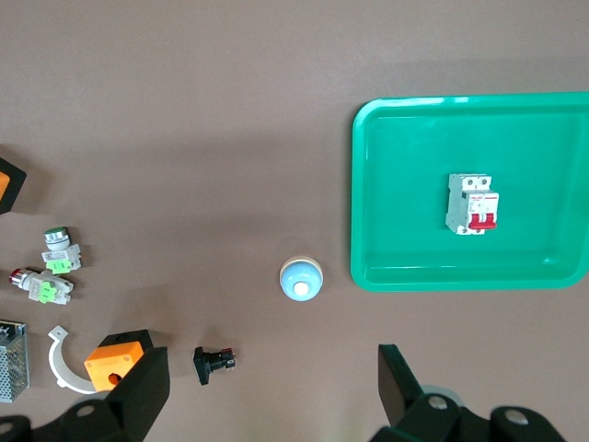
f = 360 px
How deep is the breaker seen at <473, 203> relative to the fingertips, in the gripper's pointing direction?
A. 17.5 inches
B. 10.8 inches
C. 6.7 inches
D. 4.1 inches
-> B
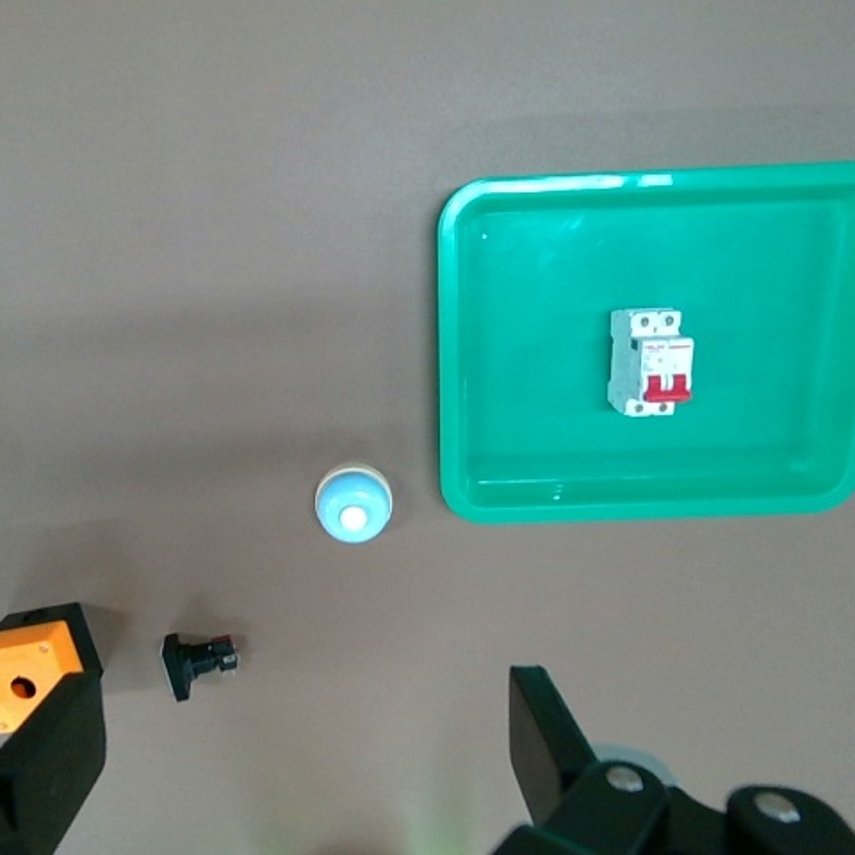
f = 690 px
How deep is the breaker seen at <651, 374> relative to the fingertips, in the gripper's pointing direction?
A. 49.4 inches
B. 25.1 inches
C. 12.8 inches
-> C
